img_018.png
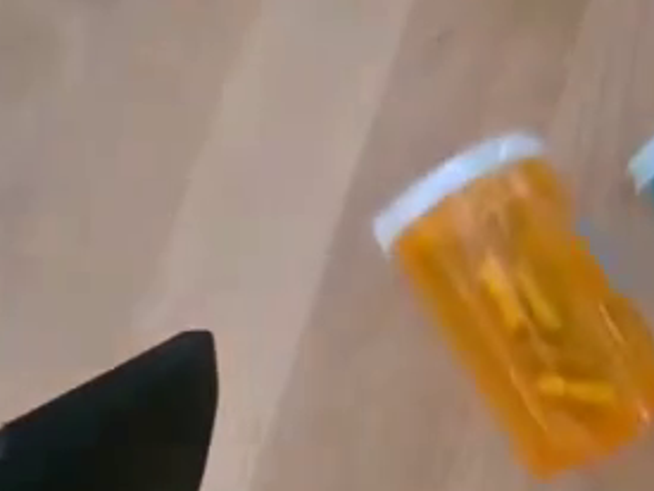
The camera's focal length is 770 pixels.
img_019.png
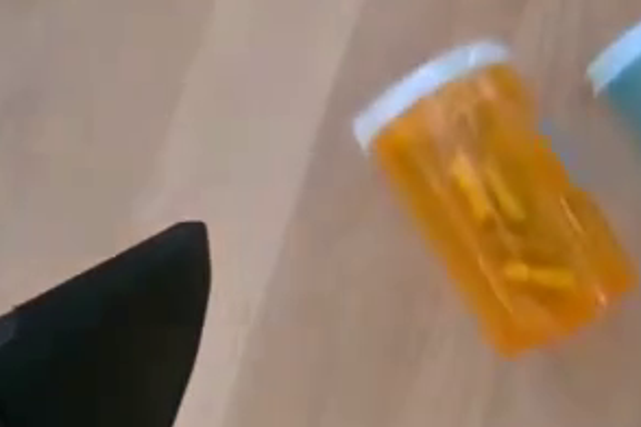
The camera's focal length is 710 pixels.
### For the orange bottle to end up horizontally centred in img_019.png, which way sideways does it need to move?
left

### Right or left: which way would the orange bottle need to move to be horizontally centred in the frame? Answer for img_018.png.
left

